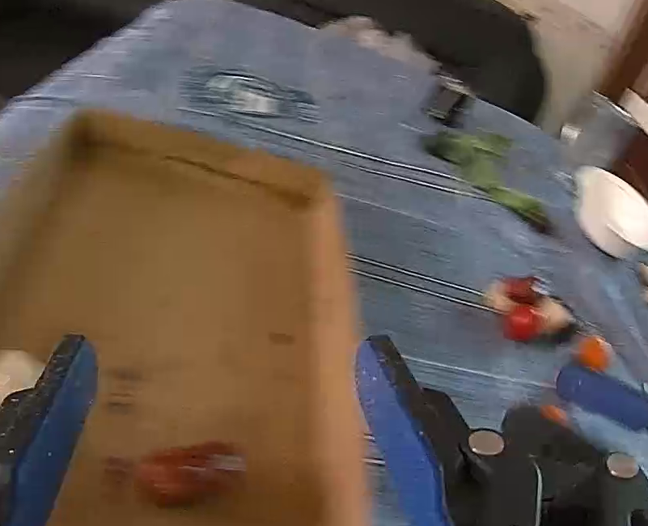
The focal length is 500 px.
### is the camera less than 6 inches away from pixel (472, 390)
no

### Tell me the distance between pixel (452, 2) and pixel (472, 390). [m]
1.351

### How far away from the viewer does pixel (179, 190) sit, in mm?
352

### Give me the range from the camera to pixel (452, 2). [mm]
1334

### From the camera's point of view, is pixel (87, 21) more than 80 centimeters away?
yes

